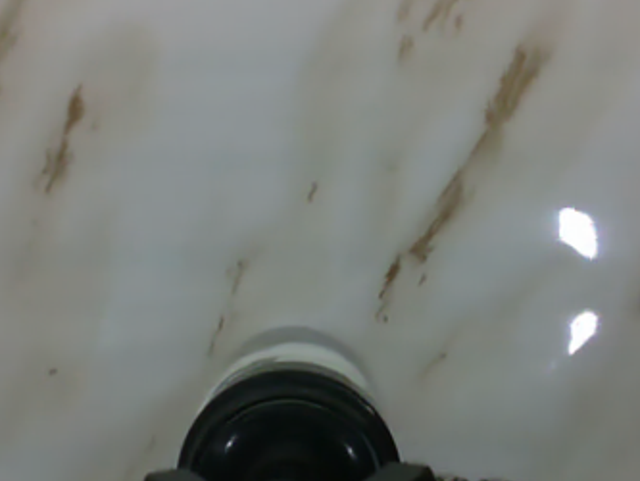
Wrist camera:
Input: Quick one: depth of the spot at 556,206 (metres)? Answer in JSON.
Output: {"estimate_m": 0.364}
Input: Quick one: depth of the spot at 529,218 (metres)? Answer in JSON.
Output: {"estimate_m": 0.363}
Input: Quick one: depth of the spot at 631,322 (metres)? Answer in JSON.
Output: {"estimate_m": 0.366}
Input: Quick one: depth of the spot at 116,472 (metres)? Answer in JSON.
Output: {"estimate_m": 0.352}
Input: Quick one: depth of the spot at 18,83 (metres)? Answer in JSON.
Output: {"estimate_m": 0.348}
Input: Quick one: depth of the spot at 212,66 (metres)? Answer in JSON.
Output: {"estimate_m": 0.354}
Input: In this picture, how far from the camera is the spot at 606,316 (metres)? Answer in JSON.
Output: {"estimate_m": 0.365}
